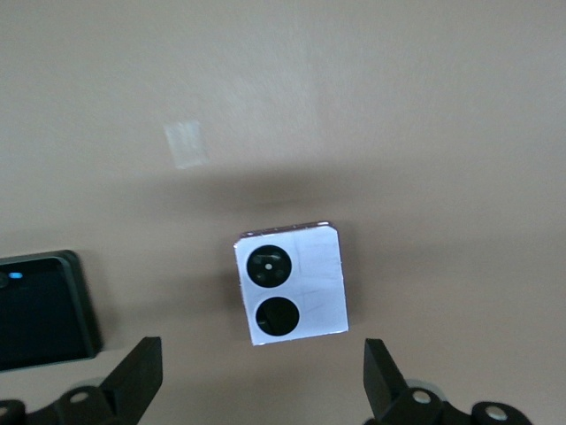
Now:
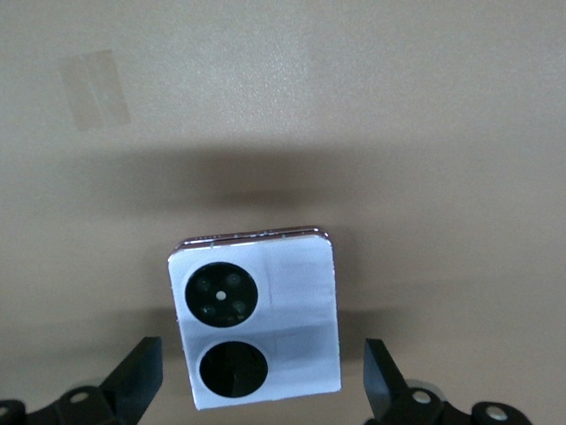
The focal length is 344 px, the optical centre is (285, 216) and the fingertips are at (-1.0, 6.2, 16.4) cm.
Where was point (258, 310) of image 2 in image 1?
[292, 275]
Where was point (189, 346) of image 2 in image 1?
[248, 301]
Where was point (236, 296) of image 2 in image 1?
[278, 266]
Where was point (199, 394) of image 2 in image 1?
[255, 334]
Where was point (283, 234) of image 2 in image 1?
[306, 226]
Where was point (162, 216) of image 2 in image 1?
[227, 218]
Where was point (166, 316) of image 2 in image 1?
[230, 283]
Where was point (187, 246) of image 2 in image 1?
[245, 236]
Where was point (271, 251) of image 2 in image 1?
[299, 237]
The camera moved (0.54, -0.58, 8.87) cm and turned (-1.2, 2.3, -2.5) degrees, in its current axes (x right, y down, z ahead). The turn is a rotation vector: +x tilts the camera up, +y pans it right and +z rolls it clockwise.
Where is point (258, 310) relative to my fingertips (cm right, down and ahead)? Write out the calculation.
In image 1: (292, 275)
Lens distortion: small
Without the rotation = (292, 275) rotated by (1.2, -2.3, 2.5) degrees = (276, 268)
Disparity in y = 268 - 310 = -42 px
Pixels from centre = 268 - 216 = 52 px
Depth = (focal length * move down - pixels from centre * move ahead) / disparity = (344 * (-0.58) - 52 * 8.87) / (-42) = (-199.52 - 461.24) / (-42) = -660.76 / (-42) = 15.7 cm
Right of the camera = (x - centre x) * depth / focal length = (258 - 285) * 15.7 / 344 = -1.2 cm
Down from the camera = (y - centre y) * depth / focal length = (310 - 216) * 15.7 / 344 = 4.3 cm
Offset = (right, down, depth) - fingertips = (-1.2, 4.3, 15.7) - (-1.0, 6.2, 16.4) = (-0.2, -1.9, -0.7) cm
Is that point where the fingertips would close? no
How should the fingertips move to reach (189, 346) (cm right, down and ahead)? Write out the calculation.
In image 1: (248, 301)
Lens distortion: small
Without the rotation = (248, 301) rotated by (1.2, -2.3, 2.5) degrees = (231, 292)
Disparity in y = 292 - 346 = -54 px
Pixels from centre = 292 - 216 = 76 px
Depth = (focal length * move down - pixels from centre * move ahead) / disparity = (344 * (-0.58) - 76 * 8.87) / (-54) = (-199.52 - 674.12) / (-54) = -873.64 / (-54) = 16.2 cm
Right of the camera = (x - centre x) * depth / focal length = (189 - 285) * 16.2 / 344 = -4.5 cm
Down from the camera = (y - centre y) * depth / focal length = (346 - 216) * 16.2 / 344 = 6.1 cm
Offset = (right, down, depth) - fingertips = (-4.5, 6.1, 16.2) - (-1.0, 6.2, 16.4) = (-3.5, -0.1, -0.2) cm
Is that point where the fingertips would close? maybe
